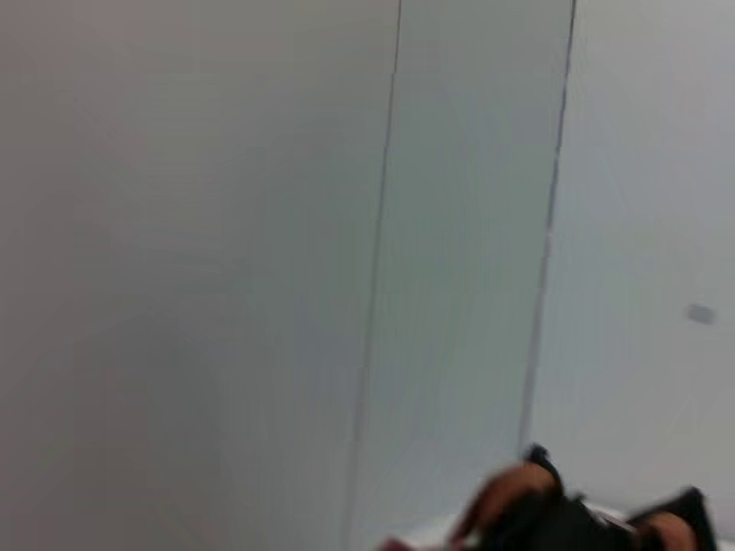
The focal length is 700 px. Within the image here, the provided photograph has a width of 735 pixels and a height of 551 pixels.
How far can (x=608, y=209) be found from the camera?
910 millimetres

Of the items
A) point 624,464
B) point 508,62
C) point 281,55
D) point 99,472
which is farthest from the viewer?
point 624,464

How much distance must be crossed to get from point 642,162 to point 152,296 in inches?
26.76

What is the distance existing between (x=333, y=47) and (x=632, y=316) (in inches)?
22.29

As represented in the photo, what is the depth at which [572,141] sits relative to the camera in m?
0.919

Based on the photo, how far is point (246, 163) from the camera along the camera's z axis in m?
0.481

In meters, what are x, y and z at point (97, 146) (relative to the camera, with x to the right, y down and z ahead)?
(-0.145, -0.073, 0.390)

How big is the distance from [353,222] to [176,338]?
7.75 inches

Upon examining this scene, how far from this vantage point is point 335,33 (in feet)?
1.778

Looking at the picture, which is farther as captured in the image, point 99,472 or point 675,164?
point 675,164

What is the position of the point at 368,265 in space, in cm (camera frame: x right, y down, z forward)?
(0.7, -1.1, 61.5)

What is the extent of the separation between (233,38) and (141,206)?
130 mm

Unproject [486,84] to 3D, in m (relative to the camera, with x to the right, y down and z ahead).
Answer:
(0.134, -0.207, 0.747)

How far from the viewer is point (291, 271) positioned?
1.742ft

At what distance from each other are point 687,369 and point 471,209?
362mm

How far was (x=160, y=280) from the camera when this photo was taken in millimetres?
434

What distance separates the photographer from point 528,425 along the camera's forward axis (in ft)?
3.201

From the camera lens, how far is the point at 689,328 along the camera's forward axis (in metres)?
0.874

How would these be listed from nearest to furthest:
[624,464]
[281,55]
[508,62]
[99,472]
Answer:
1. [99,472]
2. [281,55]
3. [508,62]
4. [624,464]

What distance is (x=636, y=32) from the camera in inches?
33.94

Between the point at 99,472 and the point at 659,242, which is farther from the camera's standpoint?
the point at 659,242

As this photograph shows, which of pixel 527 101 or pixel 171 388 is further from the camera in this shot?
pixel 527 101

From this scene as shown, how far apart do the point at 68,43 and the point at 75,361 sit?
0.172 m
